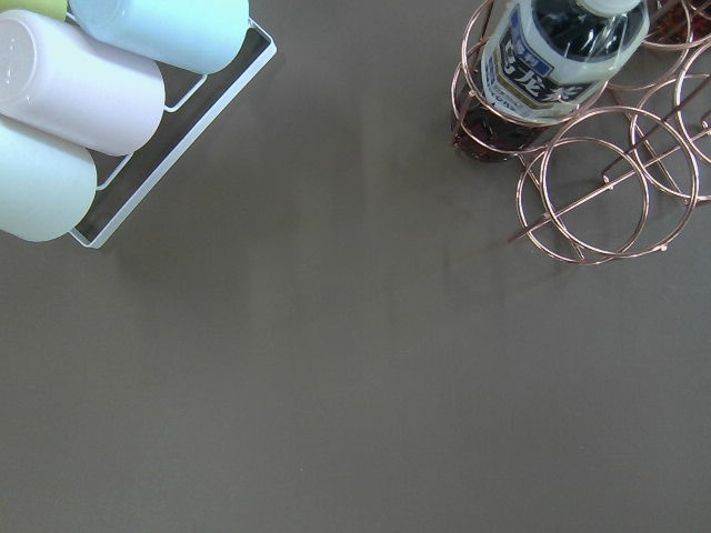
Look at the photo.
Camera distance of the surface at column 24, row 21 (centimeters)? 27.9
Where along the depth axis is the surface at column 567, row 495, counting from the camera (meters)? 0.394
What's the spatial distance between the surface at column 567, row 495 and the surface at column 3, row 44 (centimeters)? 47.5
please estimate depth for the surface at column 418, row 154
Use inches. 16.4
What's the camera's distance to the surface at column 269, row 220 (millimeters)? 423
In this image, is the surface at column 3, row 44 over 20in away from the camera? Nope
